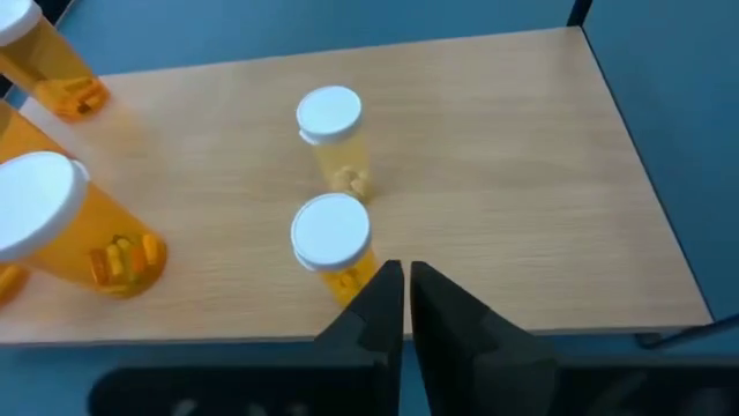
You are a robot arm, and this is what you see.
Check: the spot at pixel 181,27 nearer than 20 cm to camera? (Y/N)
N
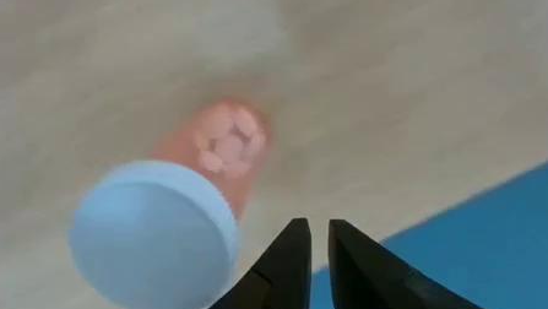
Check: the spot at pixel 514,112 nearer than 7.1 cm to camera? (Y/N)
N
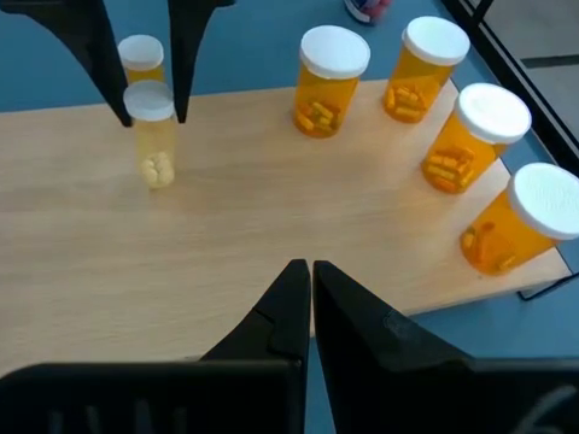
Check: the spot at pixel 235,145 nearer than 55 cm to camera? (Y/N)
Y
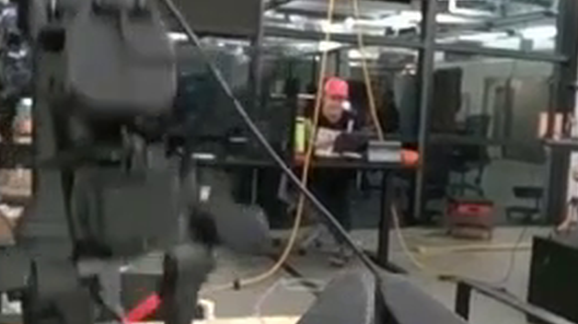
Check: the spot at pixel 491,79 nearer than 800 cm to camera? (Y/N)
Y
